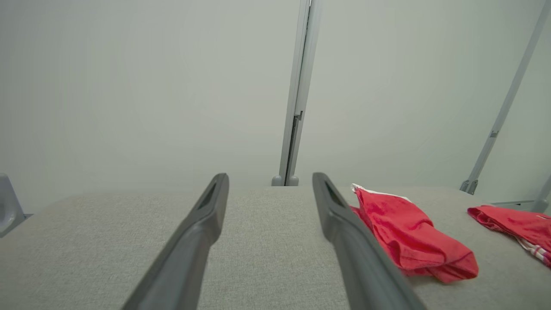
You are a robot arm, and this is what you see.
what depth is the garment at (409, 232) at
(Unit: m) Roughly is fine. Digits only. 0.28
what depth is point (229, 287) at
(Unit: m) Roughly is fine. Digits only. 0.24
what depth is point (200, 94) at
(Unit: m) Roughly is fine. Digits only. 0.68
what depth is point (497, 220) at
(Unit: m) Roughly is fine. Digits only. 0.40
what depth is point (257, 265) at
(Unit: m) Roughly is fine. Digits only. 0.27
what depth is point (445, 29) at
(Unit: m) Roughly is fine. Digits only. 0.74
